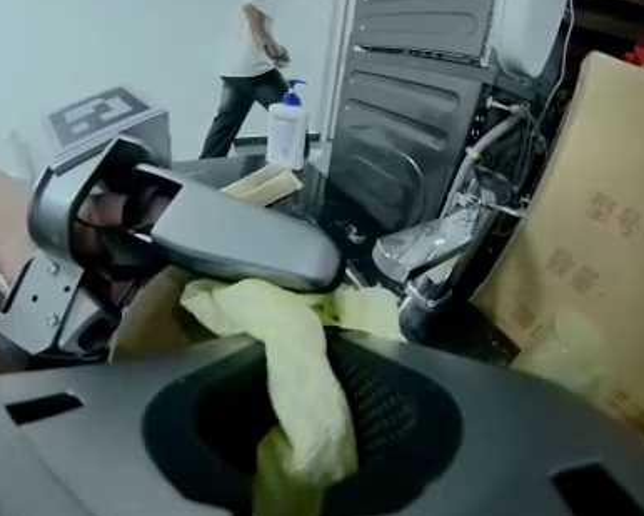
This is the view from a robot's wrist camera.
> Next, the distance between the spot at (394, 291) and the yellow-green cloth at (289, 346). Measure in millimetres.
250mm.
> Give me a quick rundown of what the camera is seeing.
A gray gripper finger is over a piece of yellow-green fabric that drapes across a dark opening in the gray body up front. Behind it are a dark tabletop with a pump bottle, gray metal panels with cables, and a large cardboard sheet or box with printed characters on the right. A person in dark trousers is partly visible in the background.
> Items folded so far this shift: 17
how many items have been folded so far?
17 items
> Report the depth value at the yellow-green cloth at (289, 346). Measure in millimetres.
95mm.
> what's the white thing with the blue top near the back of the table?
It's a pump bottle.
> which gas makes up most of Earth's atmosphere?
Nitrogen
